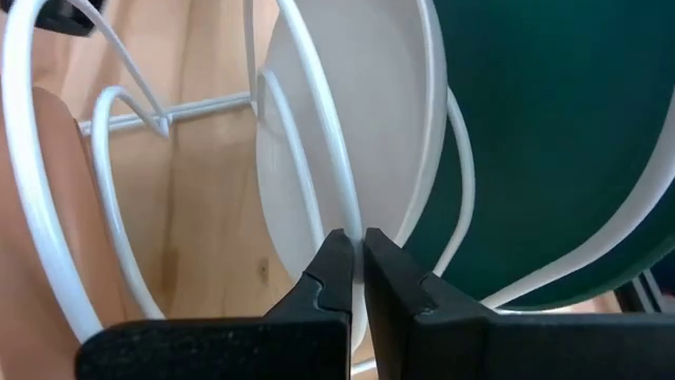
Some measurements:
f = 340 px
camera depth of pixel (172,170)	10.3 in
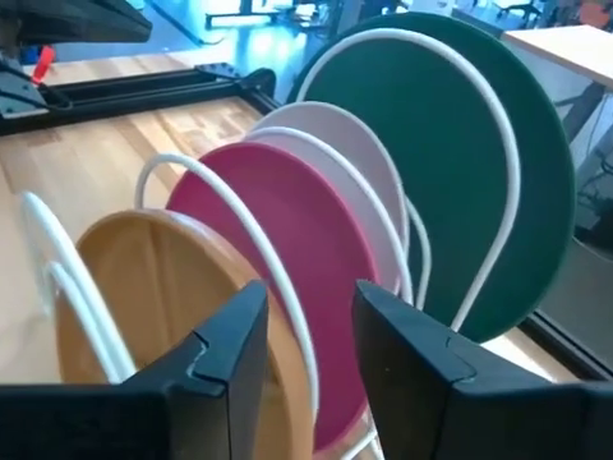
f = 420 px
camera depth of pixel (15,35)	8.4 in
